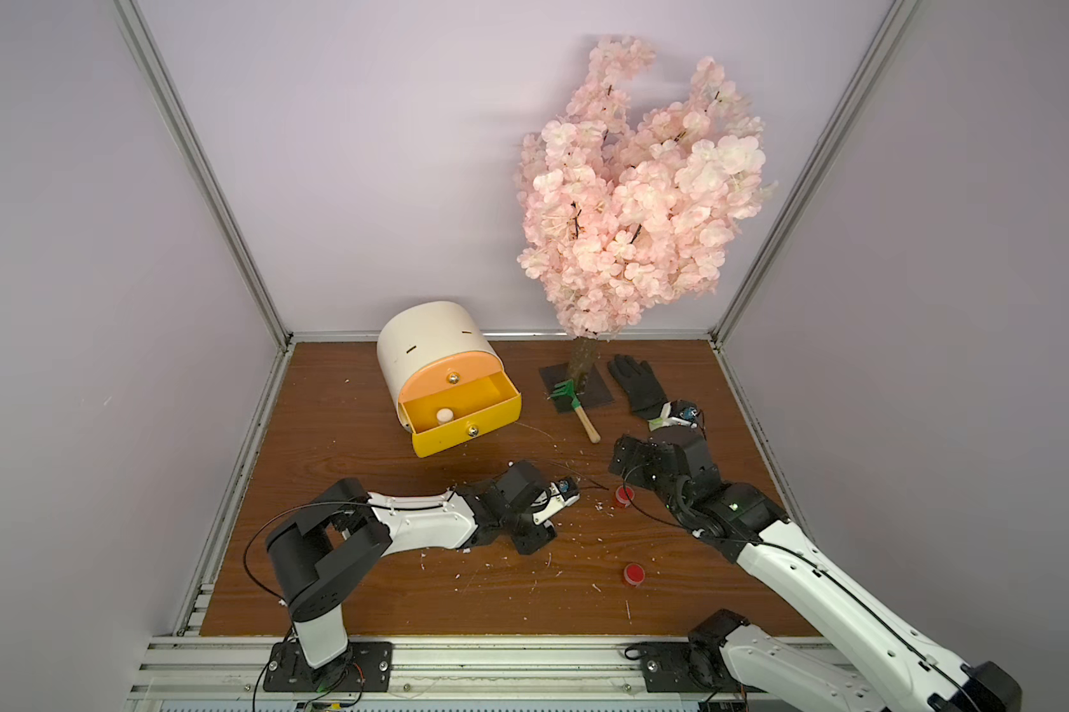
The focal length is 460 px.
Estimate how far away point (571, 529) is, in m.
0.90
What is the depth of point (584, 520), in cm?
90.8
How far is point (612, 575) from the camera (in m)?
0.84
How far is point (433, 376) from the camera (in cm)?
84.5
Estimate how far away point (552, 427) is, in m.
1.05
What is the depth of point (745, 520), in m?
0.52
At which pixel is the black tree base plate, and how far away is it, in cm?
(593, 392), 110.5 cm
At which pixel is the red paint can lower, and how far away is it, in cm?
(634, 573), 81.4 cm
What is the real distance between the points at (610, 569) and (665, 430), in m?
0.37
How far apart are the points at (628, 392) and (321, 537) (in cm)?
81.3
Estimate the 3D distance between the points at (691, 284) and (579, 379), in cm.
38.2
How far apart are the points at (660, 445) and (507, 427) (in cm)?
39.4
